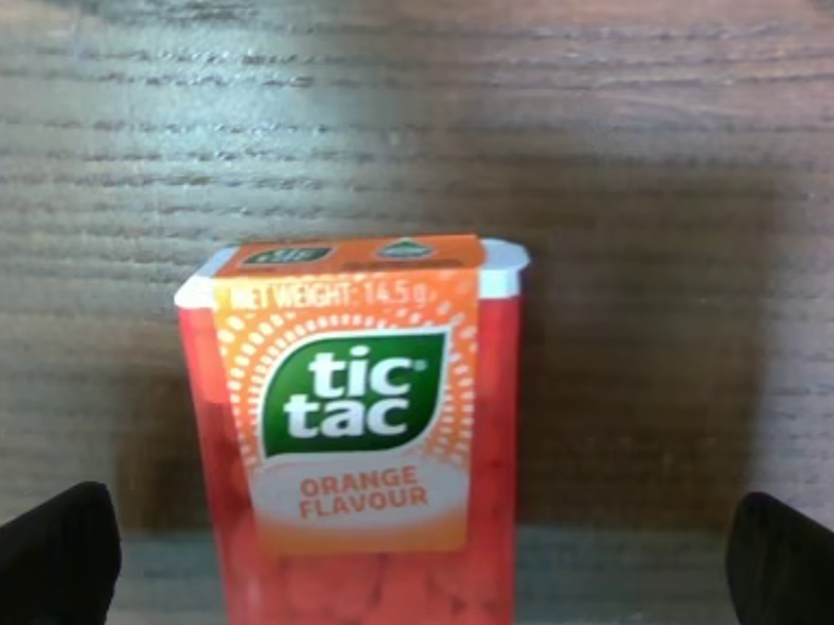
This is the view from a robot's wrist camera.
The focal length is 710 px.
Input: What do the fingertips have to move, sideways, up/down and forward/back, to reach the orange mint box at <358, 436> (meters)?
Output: 0.01 m to the left, 0.02 m up, 0.01 m back
